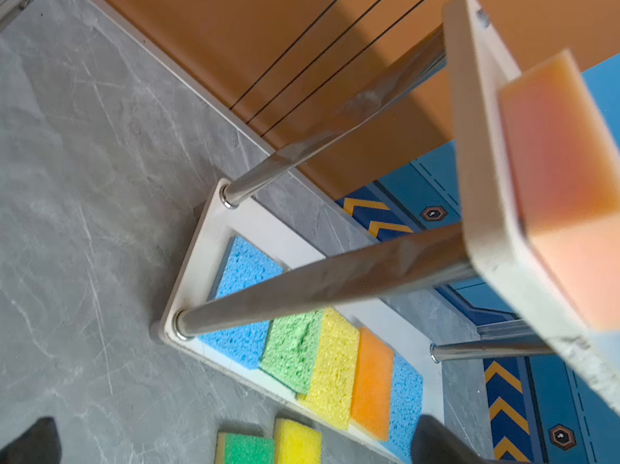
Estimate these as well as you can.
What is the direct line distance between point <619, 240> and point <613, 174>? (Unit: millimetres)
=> 22 millimeters
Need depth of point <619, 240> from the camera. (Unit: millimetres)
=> 150 millimeters
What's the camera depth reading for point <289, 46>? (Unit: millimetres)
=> 523 millimeters
